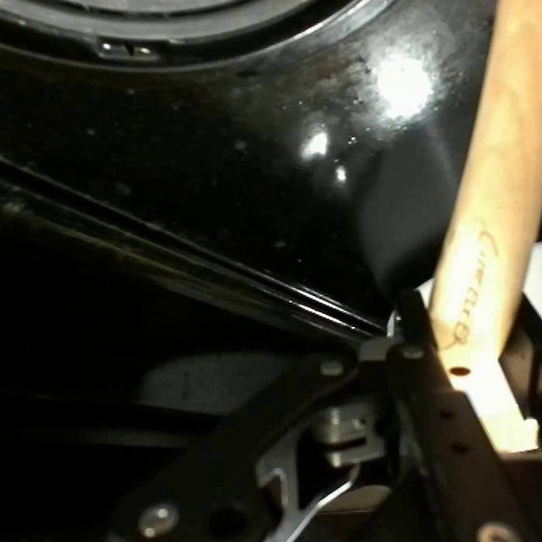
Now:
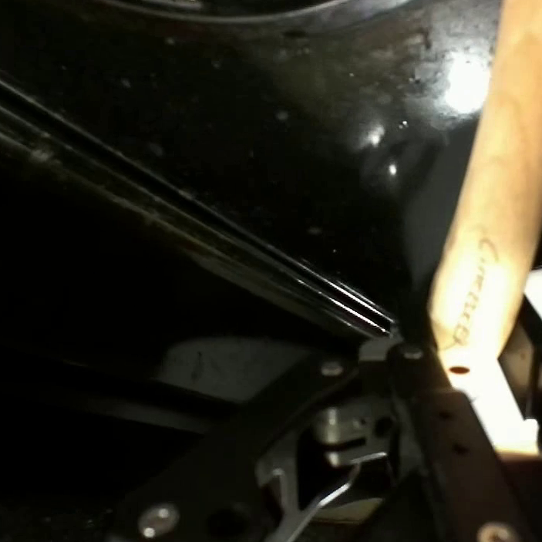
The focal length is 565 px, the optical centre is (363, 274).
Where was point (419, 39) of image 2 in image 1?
[359, 66]
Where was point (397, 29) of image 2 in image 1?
[338, 60]
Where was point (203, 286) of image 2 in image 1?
[180, 310]
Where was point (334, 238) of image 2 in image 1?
[298, 249]
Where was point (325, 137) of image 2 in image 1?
[282, 159]
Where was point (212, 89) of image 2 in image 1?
[172, 129]
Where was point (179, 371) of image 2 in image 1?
[165, 393]
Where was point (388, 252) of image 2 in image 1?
[350, 255]
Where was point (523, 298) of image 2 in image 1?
moved
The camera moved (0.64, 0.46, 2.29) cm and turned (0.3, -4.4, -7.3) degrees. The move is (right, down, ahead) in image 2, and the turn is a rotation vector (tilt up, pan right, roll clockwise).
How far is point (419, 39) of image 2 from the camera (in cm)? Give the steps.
Same point in image 1: (359, 66)
Lens distortion: small
Without the rotation = (359, 66) rotated by (-0.3, 4.4, 7.3) degrees = (429, 72)
Disparity in y = 72 - 39 = 33 px
Pixels from centre = 72 - 274 = -202 px
Depth = (focal length * move down - pixels from centre * move ahead) / disparity = (565 * 0.46 - (-202) * 2.29) / 33 = (259.9 - (-462.58)) / 33 = 722.48 / 33 = 21.9 cm
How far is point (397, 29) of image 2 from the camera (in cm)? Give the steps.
Same point in image 1: (338, 60)
Lens distortion: small
Without the rotation = (338, 60) rotated by (-0.3, 4.4, 7.3) degrees = (408, 64)
Disparity in y = 64 - 29 = 35 px
Pixels from centre = 64 - 274 = -210 px
Depth = (focal length * move down - pixels from centre * move ahead) / disparity = (565 * 0.46 - (-210) * 2.29) / 35 = (259.9 - (-480.9)) / 35 = 740.8 / 35 = 21.2 cm
